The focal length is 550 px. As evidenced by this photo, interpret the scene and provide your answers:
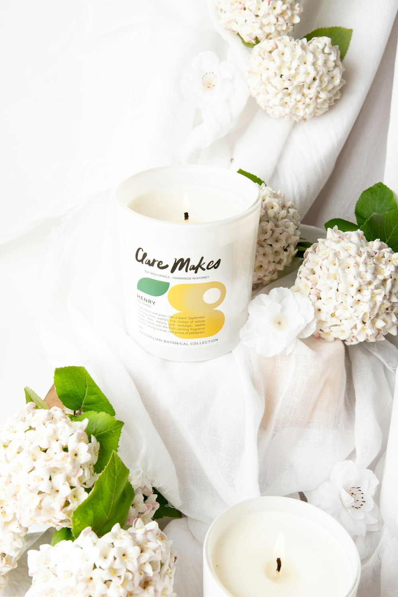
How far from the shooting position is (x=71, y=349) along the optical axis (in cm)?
58

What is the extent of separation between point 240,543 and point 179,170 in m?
0.36

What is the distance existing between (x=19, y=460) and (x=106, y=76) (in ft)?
1.66

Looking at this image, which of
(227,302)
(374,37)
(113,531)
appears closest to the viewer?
(113,531)

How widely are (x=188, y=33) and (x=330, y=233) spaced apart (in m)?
0.29

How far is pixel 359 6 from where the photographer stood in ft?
2.10

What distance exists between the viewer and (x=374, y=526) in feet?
1.66

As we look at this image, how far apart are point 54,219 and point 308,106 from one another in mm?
381

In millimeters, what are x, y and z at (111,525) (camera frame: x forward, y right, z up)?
(406, -65, -167)

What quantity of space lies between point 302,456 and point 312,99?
38cm

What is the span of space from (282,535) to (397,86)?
47cm

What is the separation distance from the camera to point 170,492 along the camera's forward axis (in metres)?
0.52

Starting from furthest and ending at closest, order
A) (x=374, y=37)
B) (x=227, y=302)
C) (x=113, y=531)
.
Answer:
(x=374, y=37)
(x=227, y=302)
(x=113, y=531)

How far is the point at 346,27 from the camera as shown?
25.6 inches

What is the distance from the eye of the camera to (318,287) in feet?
1.76

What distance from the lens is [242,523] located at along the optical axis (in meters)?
0.40

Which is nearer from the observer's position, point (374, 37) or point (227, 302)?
point (227, 302)

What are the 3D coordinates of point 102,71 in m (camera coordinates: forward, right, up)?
(0.71, -0.12, 0.29)

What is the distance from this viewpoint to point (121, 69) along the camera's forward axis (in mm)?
696

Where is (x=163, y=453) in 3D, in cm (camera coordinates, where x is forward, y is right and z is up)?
(52, -3, -15)

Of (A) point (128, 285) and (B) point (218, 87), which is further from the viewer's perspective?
(B) point (218, 87)

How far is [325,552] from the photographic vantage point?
389mm

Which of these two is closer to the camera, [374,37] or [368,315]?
[368,315]
